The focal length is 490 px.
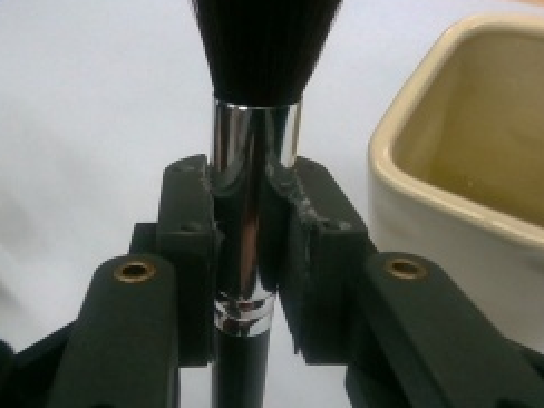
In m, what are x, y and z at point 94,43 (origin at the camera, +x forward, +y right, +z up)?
(0.402, -0.153, 0.139)

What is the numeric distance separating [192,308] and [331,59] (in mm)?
285

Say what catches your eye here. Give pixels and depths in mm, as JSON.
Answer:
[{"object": "cup", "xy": [533, 168], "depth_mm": 233}, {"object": "brush", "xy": [248, 201], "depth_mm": 92}]

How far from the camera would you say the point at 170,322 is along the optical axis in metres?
0.063

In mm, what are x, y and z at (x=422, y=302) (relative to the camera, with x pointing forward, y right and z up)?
(71, 21, -14)

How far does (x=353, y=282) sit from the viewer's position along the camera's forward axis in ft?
0.276

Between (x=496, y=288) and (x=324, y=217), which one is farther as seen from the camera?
(x=496, y=288)

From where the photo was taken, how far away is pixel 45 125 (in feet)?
1.194

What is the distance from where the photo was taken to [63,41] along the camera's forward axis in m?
0.413

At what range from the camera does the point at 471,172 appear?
0.252 m

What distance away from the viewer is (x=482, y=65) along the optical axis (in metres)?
0.196

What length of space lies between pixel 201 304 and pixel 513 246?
10.2 cm

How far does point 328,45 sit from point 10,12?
332 mm

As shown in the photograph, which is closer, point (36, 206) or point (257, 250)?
point (257, 250)

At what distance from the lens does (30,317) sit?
280mm

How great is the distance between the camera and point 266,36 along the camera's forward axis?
7.7 centimetres

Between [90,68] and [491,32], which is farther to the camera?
[90,68]

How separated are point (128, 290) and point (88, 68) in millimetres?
367
